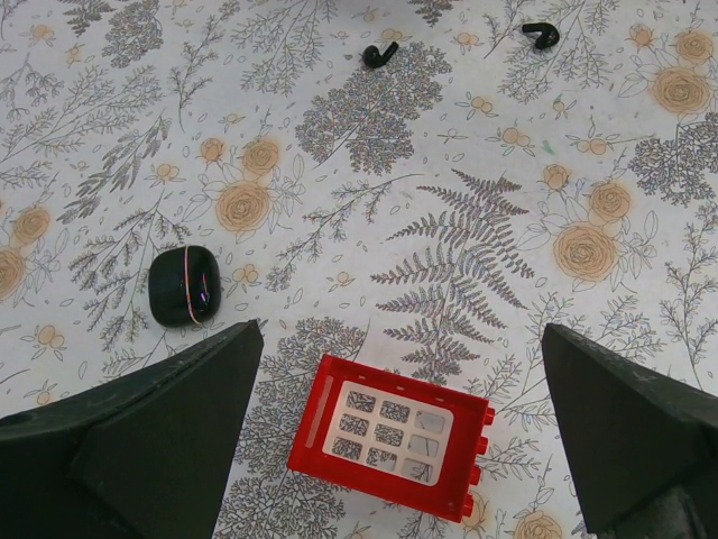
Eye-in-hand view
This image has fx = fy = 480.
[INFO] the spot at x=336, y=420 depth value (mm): 294
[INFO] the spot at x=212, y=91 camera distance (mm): 392
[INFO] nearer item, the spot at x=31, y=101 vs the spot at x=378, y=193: spot at x=378, y=193
